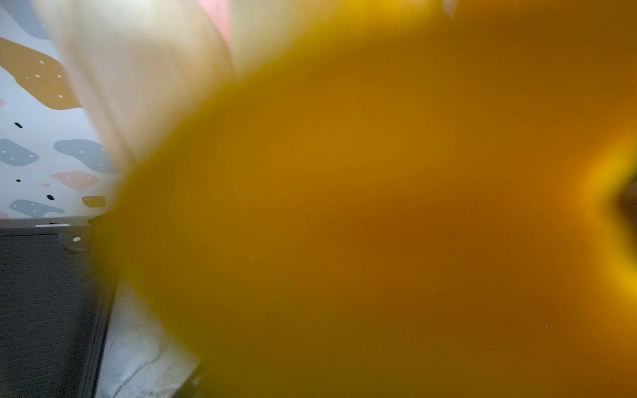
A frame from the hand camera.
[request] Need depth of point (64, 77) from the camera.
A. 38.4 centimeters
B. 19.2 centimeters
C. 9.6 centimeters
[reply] B
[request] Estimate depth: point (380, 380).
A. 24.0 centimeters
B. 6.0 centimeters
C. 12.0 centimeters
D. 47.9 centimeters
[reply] C
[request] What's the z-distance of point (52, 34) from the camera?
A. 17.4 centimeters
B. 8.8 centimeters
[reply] A
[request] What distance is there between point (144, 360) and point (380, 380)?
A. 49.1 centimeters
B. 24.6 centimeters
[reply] B
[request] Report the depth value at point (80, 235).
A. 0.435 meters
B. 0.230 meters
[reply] B
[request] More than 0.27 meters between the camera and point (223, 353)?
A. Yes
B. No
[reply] B
